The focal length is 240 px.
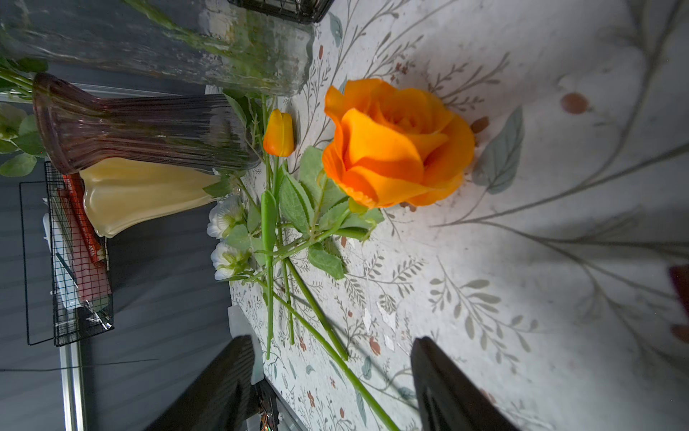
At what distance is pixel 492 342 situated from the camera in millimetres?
115

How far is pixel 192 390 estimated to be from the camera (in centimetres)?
7.0

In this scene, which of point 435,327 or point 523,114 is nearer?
point 523,114

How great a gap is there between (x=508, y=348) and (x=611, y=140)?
0.086 metres

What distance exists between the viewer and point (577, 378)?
0.299ft

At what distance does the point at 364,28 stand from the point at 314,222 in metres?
0.133

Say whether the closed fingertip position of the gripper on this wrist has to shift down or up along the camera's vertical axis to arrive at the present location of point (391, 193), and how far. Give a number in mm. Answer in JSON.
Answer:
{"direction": "up", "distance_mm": 57}

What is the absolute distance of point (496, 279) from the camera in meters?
0.111

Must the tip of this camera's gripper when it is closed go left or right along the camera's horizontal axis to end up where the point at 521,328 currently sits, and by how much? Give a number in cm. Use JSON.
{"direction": "right", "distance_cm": 8.1}

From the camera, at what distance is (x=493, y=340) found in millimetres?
115

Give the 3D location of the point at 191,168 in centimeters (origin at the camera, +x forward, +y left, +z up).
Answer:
(46.8, 27.7, 7.5)

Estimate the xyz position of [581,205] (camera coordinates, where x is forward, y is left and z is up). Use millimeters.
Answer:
(85, -87, 2)

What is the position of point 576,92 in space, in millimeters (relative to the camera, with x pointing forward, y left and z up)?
(83, -84, 38)

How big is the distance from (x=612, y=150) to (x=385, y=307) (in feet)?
0.455

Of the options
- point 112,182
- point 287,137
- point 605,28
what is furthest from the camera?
point 112,182

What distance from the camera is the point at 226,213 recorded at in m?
0.467

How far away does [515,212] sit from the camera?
0.102 meters

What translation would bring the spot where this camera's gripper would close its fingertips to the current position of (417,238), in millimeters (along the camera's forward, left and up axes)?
(50, -49, 35)

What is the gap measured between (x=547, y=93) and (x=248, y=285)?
55.7cm

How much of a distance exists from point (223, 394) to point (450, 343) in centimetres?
11.5

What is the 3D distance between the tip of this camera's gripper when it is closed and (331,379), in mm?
200

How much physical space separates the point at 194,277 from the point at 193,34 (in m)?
0.722

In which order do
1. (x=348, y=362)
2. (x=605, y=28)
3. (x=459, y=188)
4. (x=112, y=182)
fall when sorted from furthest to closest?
(x=112, y=182) → (x=348, y=362) → (x=459, y=188) → (x=605, y=28)

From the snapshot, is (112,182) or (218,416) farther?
(112,182)

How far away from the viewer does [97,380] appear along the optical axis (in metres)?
0.612

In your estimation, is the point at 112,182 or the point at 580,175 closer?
the point at 580,175

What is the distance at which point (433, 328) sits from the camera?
5.60 inches
